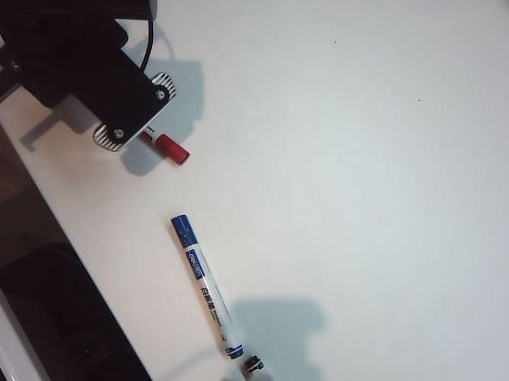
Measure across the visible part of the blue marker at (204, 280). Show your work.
Real size ≈ 14.2 cm
Edges: (177, 217), (237, 357)
Apparent size = sqrt((237 - 177)^2 + (357 - 217)^2) = 152 px
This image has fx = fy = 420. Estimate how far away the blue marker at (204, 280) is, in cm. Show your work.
Depth = focal length * real size / apparent size = 420 * 14.2 / 152 = 39.2 cm
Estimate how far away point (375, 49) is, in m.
0.493
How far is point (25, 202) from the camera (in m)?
1.237
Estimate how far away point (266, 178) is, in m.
0.440
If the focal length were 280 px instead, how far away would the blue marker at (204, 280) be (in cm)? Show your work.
Depth = focal length * real size / apparent size = 280 * 14.2 / 152 = 26.2 cm
